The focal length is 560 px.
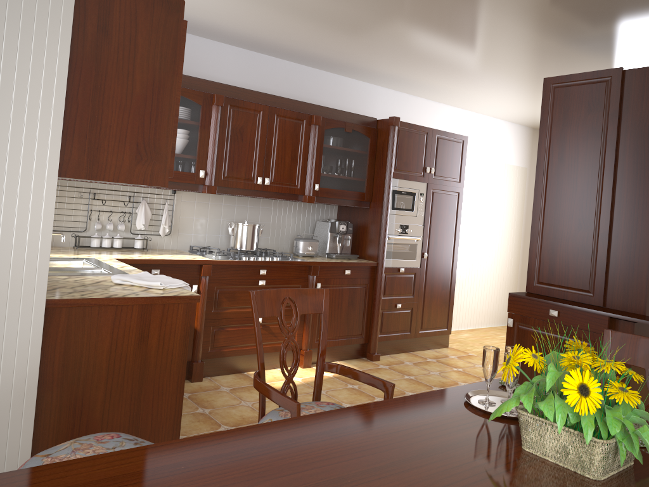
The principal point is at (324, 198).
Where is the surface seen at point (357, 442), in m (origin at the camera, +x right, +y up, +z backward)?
(0.07, -0.50, -1.16)

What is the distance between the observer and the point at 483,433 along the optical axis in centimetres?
127

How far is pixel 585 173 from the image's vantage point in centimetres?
339

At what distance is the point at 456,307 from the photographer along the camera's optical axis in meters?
6.25

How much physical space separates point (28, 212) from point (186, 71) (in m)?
2.56

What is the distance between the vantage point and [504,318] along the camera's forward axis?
6.81 m

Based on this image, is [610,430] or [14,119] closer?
[610,430]

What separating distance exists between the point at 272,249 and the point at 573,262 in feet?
7.30

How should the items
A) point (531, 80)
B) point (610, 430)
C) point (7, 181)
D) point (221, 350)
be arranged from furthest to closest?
point (531, 80)
point (221, 350)
point (7, 181)
point (610, 430)

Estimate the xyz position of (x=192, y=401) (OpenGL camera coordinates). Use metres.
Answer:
(-0.79, -1.22, -3.36)

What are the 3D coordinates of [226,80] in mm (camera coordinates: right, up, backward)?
(-775, 932, -4435)

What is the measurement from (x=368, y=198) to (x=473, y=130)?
215 cm

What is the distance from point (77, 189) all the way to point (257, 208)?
1.42 m

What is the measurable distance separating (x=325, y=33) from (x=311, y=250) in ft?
5.59

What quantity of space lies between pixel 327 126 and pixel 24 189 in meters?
2.87

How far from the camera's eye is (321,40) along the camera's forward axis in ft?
13.5

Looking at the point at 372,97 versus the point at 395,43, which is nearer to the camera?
the point at 395,43

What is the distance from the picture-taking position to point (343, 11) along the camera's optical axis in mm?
3445

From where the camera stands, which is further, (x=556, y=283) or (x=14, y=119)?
(x=556, y=283)

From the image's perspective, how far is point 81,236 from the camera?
3.77m

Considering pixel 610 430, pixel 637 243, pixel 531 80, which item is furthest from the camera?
pixel 531 80

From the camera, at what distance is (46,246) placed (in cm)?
196

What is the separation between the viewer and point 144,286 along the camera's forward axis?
2454 millimetres
